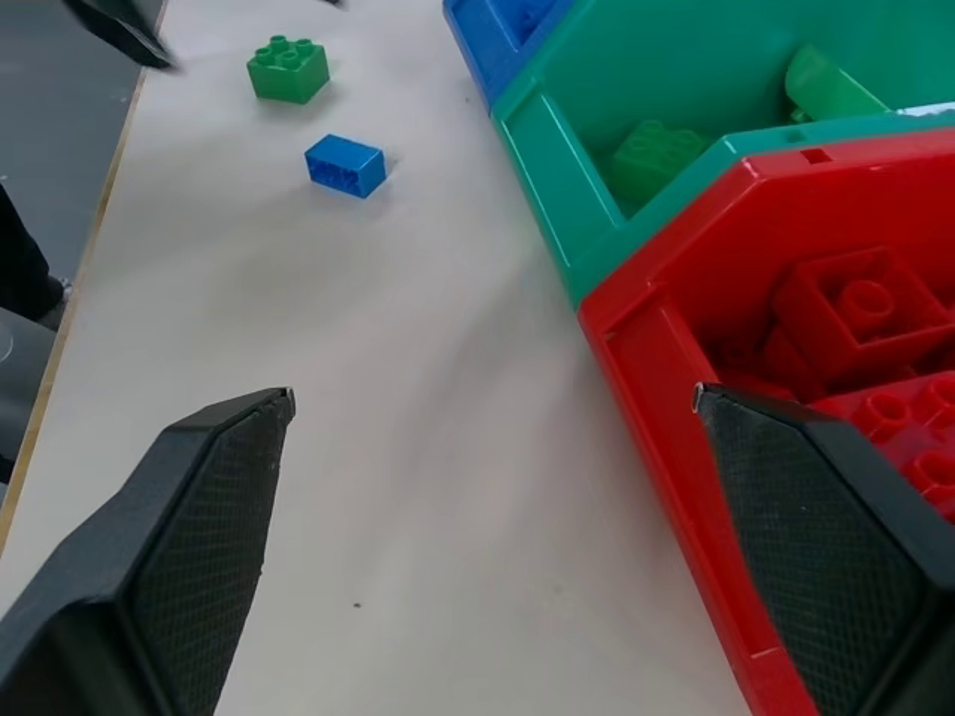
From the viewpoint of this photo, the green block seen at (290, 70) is 31 centimetres away.
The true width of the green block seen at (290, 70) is 4 centimetres.
